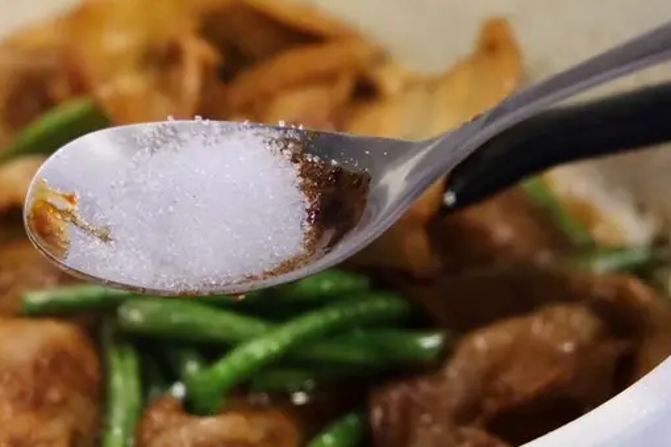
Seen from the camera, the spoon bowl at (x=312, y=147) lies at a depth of 11 inches.
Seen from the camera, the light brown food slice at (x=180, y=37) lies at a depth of 15 inches.
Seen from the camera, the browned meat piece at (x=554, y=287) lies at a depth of 13 inches.
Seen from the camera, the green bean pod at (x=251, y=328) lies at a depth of 12 inches.
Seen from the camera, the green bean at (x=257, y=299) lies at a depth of 13 inches.
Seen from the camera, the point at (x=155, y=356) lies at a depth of 13 inches.
